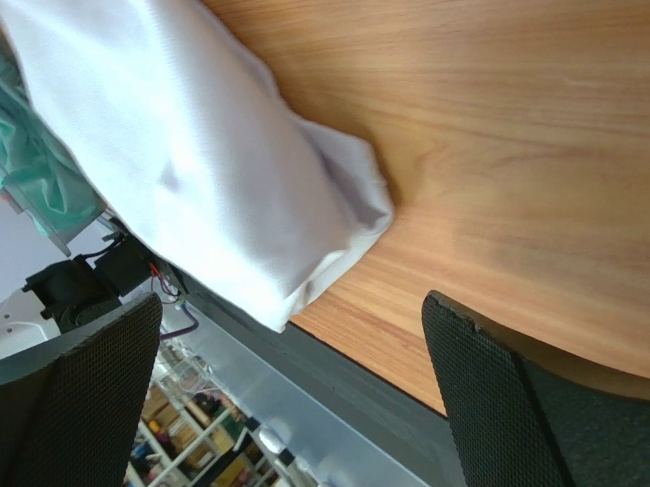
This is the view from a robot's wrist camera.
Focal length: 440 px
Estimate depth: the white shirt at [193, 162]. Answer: The camera is separated from the white shirt at [193, 162] by 16.2 centimeters.
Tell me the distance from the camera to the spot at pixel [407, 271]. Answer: The depth of the spot at pixel [407, 271] is 19.9 centimeters.
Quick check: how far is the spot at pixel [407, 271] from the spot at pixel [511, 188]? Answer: The distance from the spot at pixel [407, 271] to the spot at pixel [511, 188] is 7.3 centimeters.
